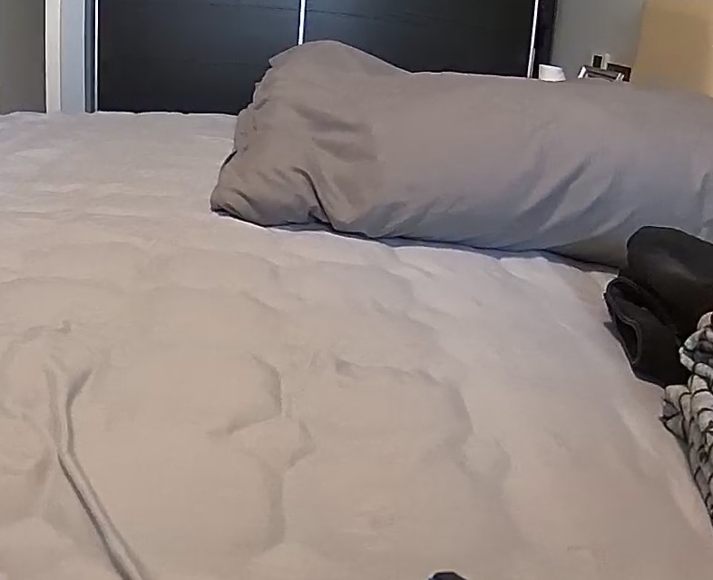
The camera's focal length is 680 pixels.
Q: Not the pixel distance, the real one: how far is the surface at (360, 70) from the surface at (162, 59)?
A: 1.39 metres.
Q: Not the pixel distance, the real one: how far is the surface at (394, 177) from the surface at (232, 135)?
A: 0.66 metres.
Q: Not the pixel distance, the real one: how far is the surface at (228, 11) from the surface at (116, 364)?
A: 2.21 metres.
